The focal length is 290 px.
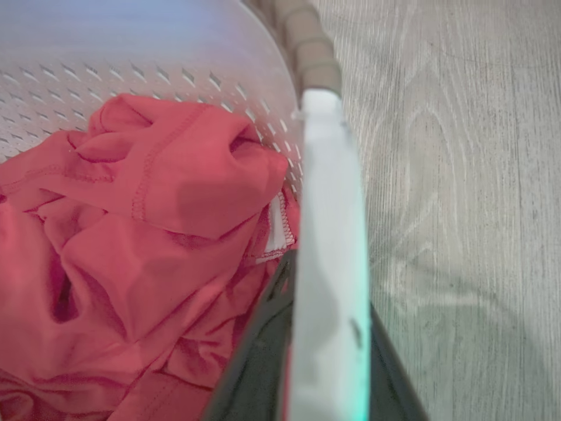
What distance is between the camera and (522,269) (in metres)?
0.18

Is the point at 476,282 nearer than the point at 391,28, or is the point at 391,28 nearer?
the point at 476,282

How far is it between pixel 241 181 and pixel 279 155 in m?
0.02

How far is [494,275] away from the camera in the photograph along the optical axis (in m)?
0.18

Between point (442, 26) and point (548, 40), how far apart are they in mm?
89

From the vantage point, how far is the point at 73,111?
171 mm

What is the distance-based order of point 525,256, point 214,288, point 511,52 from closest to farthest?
point 214,288, point 525,256, point 511,52

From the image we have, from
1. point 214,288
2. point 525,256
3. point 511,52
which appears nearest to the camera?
point 214,288

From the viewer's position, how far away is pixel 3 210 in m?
0.19

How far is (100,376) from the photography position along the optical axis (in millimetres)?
164

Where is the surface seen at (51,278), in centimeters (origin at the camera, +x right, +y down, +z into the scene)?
(-13.1, 3.9, 17.5)

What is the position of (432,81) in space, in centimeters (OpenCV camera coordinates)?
(12.3, -10.5, 22.0)

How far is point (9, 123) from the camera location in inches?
7.27

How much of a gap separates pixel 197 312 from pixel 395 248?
0.14m

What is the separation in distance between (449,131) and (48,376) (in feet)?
0.98

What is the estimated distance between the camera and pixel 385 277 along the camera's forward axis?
19.9 centimetres

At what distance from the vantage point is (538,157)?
0.19 m

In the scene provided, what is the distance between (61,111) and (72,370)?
0.473 ft

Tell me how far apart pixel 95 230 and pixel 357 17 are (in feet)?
0.84

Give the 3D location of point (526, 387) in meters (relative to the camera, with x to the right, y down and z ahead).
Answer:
(0.160, 0.116, 0.166)

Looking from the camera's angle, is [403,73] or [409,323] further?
[403,73]

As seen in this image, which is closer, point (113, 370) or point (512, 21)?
point (113, 370)

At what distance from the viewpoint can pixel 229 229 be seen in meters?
0.14
